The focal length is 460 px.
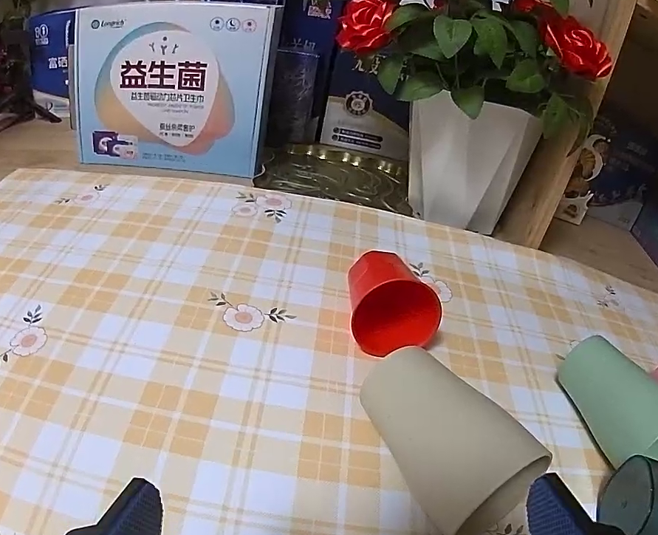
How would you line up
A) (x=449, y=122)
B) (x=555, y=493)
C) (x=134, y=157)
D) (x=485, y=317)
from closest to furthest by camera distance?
(x=555, y=493) → (x=485, y=317) → (x=449, y=122) → (x=134, y=157)

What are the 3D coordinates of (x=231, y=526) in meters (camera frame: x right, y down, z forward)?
(-0.052, 0.131, 0.203)

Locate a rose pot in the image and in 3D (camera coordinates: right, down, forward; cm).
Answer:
[470,160], at (15.7, -12.4, 48.7)

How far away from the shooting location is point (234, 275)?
0.379 metres

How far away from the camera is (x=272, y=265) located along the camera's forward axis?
0.399m

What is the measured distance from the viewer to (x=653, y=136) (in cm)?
66.7

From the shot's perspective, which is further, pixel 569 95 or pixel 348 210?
pixel 348 210

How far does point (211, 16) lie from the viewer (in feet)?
1.580

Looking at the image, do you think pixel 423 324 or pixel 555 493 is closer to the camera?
pixel 555 493

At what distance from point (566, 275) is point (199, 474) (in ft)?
1.503

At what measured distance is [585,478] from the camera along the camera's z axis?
0.260 metres

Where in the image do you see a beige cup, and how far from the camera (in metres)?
[456,441], 0.204 metres

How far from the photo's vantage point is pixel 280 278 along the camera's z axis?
38.5 centimetres

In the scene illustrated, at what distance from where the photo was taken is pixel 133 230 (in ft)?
1.354

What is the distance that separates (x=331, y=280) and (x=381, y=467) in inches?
7.21

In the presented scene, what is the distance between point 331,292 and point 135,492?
296mm

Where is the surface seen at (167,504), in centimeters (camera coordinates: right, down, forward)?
(-8.8, 12.1, 20.6)

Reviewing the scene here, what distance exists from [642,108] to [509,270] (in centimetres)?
56.6

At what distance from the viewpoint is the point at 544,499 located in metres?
0.091
